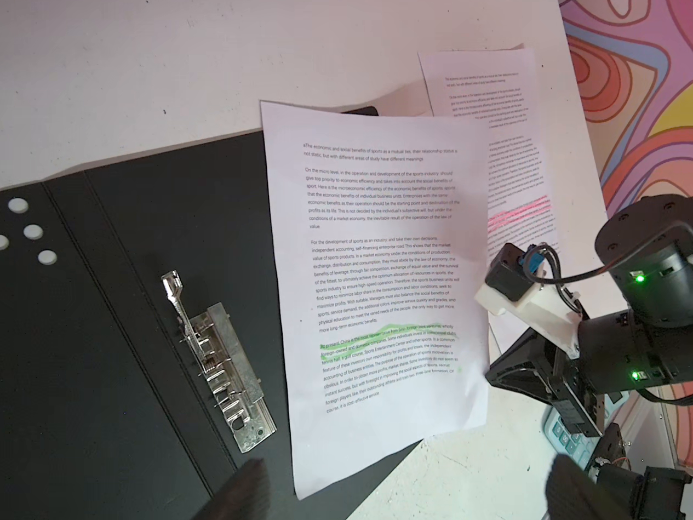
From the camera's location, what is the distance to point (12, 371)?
0.762 ft

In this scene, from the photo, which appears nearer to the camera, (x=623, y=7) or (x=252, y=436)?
(x=252, y=436)

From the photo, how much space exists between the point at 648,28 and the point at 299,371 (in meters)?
0.683

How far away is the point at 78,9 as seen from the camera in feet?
0.857

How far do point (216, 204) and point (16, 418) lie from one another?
0.523 feet

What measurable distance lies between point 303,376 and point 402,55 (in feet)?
1.026

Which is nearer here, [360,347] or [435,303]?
[360,347]

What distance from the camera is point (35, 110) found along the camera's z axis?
0.248m

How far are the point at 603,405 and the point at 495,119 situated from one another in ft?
1.096

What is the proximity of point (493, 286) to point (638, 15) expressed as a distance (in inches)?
21.82

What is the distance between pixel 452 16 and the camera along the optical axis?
0.426 m

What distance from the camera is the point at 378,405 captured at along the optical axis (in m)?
0.340

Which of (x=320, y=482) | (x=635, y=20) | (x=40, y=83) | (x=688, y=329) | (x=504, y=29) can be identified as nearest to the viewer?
(x=688, y=329)

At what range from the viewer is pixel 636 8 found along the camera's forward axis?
1.689 feet

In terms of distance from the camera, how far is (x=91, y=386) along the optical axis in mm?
247

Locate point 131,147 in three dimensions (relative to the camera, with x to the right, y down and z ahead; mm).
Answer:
(-137, -68, 268)

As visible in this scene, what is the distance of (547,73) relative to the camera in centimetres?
51.7

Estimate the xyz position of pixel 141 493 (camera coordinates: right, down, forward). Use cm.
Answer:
(-12.9, 14.1, 25.4)

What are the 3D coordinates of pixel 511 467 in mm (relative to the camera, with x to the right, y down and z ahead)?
(209, 245, 430)

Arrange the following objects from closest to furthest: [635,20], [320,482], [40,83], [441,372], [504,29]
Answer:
[40,83], [320,482], [441,372], [504,29], [635,20]

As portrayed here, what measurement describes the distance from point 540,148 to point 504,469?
0.408 metres

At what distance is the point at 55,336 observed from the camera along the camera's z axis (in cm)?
24.1

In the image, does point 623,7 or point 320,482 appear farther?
point 623,7
